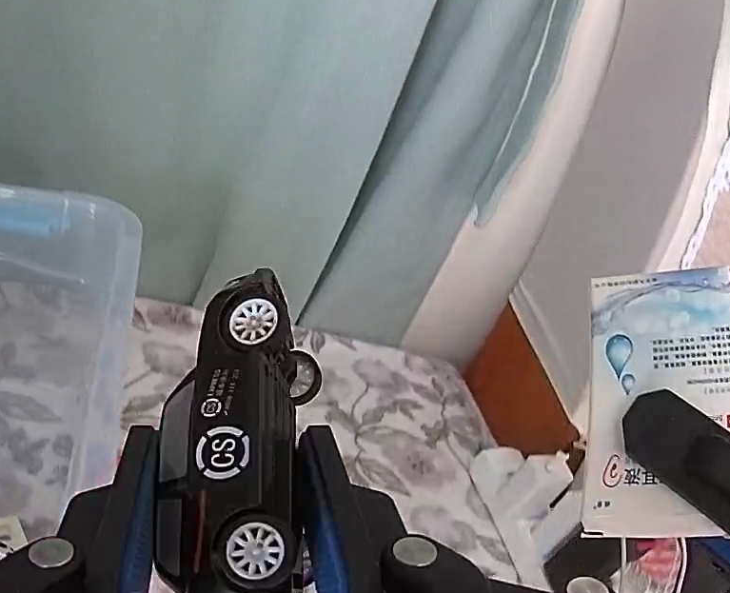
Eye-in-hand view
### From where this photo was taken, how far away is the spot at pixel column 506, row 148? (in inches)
It's 19.8 in away.

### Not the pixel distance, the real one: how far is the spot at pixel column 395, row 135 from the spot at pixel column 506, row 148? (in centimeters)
I get 10.1 cm.

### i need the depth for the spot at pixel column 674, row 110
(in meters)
Estimated at 0.436 m.

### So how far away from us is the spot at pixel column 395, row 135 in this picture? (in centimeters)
It's 49.9 cm away.

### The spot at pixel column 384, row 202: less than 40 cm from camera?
No

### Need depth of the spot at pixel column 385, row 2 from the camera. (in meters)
It's roughly 0.402 m from the lens.

